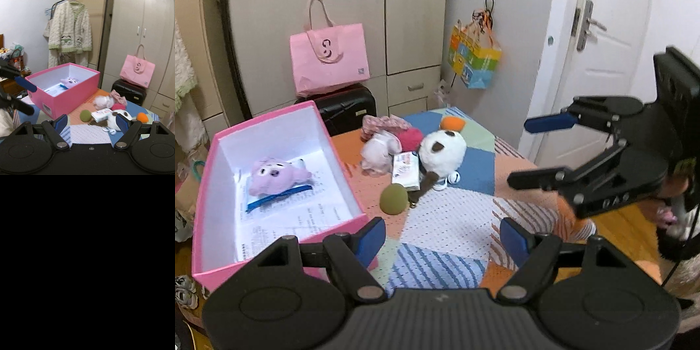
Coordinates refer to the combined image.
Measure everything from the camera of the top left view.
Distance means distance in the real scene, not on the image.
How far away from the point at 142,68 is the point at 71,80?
2.443ft

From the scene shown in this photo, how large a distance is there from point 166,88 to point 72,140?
1.110 metres

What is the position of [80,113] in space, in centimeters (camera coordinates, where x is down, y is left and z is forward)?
(9.3, 2.5, 35.1)

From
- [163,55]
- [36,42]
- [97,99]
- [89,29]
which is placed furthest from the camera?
[36,42]

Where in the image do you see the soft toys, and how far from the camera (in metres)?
[106,106], 0.389 metres

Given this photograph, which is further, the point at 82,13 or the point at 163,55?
the point at 82,13

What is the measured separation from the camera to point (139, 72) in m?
0.883

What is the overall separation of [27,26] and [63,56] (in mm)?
824

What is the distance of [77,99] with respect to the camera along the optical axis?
38.7cm

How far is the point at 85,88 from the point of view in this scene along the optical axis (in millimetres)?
409

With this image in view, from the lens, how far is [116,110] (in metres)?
0.324

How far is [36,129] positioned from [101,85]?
1275 millimetres

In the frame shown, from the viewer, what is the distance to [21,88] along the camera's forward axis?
1.078m

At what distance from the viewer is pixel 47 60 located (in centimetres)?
163.8

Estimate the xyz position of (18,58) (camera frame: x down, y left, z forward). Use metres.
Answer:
(-0.413, 0.953, 1.102)

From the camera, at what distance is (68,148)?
0.053 m

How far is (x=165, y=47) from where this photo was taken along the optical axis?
0.731 m

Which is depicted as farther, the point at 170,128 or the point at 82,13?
the point at 82,13
